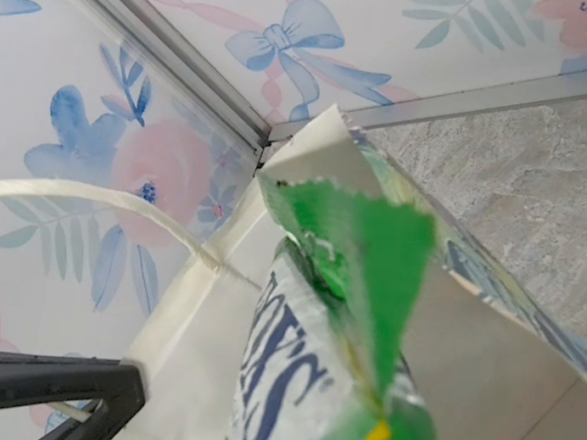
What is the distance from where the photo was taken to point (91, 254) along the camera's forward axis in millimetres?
581

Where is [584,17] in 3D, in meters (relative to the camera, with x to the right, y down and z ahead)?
(0.209, -0.136, 0.451)

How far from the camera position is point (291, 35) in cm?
57.9

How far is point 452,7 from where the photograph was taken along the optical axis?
484 mm

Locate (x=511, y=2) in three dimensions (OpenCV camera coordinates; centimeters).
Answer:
(16.1, -15.0, 46.2)

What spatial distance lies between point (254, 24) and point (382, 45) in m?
0.13

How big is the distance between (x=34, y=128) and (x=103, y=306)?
182 millimetres

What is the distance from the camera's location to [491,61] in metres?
0.52

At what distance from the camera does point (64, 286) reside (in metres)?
0.56

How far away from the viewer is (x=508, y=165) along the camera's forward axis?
0.47m

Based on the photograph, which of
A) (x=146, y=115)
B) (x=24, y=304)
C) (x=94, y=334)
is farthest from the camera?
(x=146, y=115)

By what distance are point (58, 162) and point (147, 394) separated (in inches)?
16.42

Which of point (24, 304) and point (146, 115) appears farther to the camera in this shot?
point (146, 115)

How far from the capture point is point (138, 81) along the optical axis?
62.9 cm

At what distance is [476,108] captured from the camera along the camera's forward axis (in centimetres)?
53.1

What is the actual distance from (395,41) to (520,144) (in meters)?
0.14

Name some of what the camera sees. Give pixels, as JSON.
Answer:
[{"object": "white cord handle", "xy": [7, 188]}]
